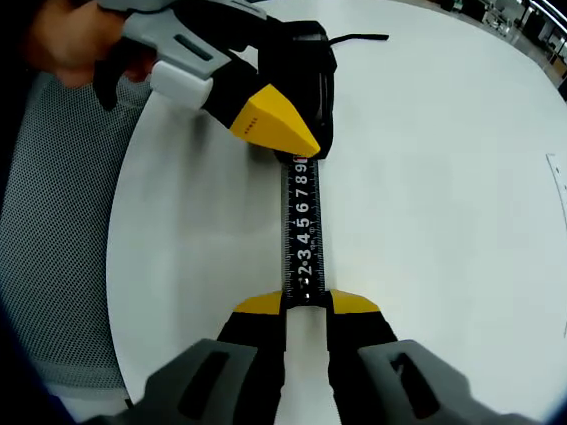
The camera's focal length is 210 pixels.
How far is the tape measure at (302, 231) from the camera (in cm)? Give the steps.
Real span ≈ 2.3 cm
Opposite edges: (282, 232), (321, 231)
Span in pixels = sqrt((321 - 282)^2 + (232 - 231)^2) = 39 px
Distance = focal length * real span / span in pixels = 210 * 2.3 / 39 = 12.4 cm
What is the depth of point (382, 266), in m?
0.127
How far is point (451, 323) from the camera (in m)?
0.106
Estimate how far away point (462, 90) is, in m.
0.189
